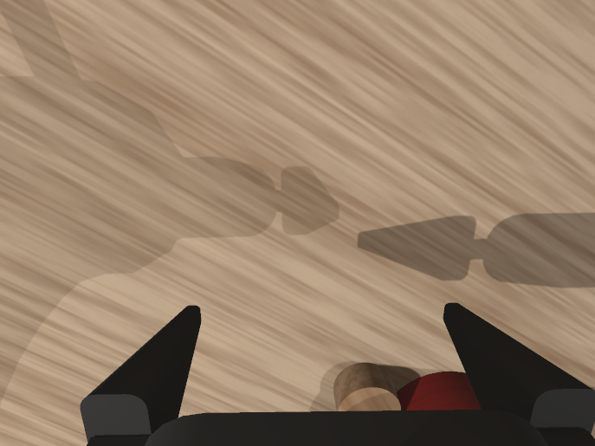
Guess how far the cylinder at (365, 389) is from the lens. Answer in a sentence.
Its depth is about 224 mm.
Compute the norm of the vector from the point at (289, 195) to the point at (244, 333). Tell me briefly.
About 81 mm, straight-line.
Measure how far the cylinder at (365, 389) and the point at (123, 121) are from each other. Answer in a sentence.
They're about 175 mm apart.
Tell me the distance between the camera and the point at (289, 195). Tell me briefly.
Looks like 208 mm.
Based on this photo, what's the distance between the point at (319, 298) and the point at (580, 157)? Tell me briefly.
approx 144 mm
